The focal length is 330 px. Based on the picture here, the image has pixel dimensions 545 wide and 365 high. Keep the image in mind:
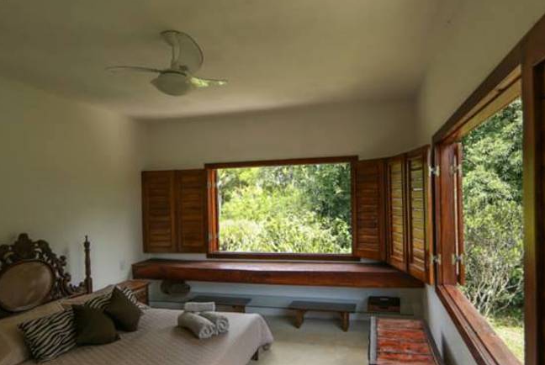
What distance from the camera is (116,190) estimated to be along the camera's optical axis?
4.25 metres

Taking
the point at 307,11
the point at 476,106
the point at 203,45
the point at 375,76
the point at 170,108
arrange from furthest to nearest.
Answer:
1. the point at 170,108
2. the point at 375,76
3. the point at 203,45
4. the point at 307,11
5. the point at 476,106

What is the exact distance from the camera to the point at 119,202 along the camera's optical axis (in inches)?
169

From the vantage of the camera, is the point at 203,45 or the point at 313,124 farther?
the point at 313,124

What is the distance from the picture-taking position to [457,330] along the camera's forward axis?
1.85 meters

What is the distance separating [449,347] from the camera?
7.16 ft

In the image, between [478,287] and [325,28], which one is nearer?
[325,28]

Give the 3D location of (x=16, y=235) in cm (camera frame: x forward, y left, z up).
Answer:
(304, 227, -49)

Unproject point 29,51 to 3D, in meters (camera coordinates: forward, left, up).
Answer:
(2.48, 1.72, 0.92)

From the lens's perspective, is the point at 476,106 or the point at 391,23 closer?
the point at 476,106

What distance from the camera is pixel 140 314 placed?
2869 mm

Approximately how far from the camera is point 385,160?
143 inches

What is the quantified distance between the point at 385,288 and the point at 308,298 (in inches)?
38.8

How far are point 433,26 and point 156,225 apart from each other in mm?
4039

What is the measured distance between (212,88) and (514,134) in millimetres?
2606

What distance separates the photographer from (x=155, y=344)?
2.44 meters

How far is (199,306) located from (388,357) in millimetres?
1733

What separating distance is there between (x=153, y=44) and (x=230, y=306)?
3.19 metres

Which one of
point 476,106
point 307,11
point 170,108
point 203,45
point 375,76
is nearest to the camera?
point 476,106

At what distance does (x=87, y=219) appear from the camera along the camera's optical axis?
149 inches

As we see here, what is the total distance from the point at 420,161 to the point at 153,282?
3897mm

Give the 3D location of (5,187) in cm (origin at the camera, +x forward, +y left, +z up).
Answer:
(298, 230, -5)

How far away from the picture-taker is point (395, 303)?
3.78 m
